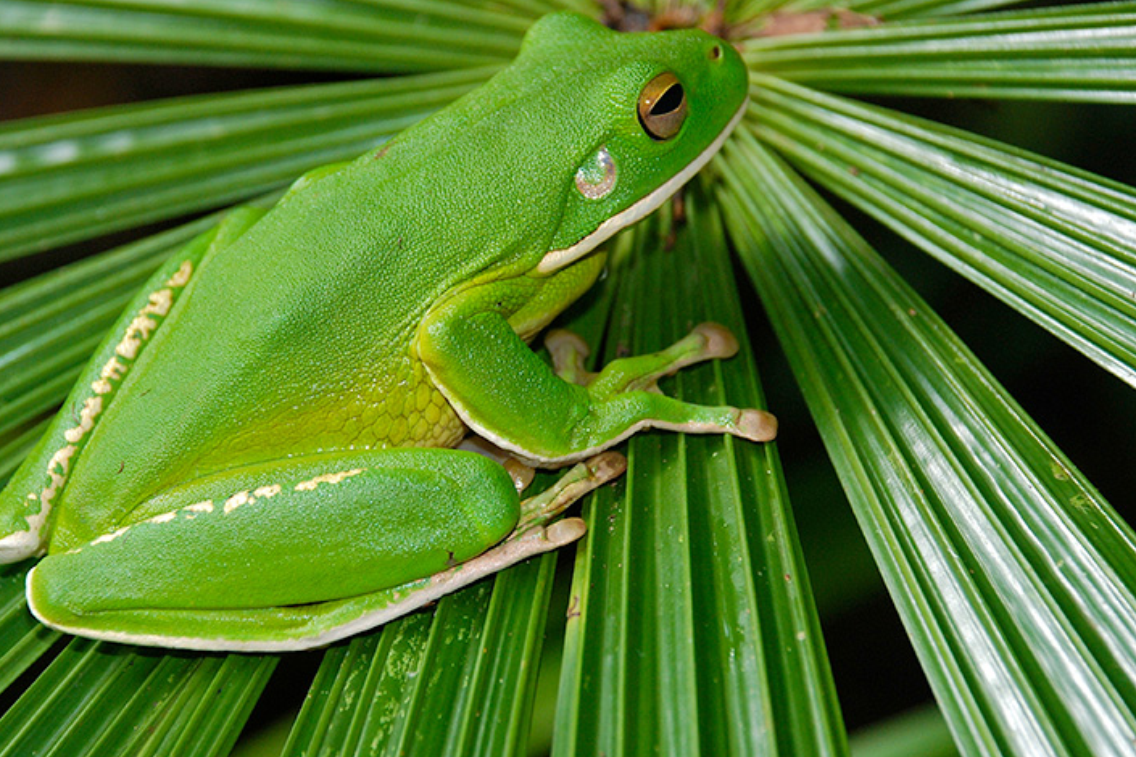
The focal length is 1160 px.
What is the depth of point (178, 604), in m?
0.125
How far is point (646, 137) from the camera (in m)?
0.144
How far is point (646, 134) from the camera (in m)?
0.144
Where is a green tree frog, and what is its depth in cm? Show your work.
Location: (377, 369)
Edge pixels: (42, 620), (745, 73)
Size in pixels = √((745 − 42)² + (620 − 73)²) = 891 px
Real size ≈ 10.5 cm
Depth = focal length × real size / size in pixels = 1160 × 10.5 / 891 = 13.7 cm
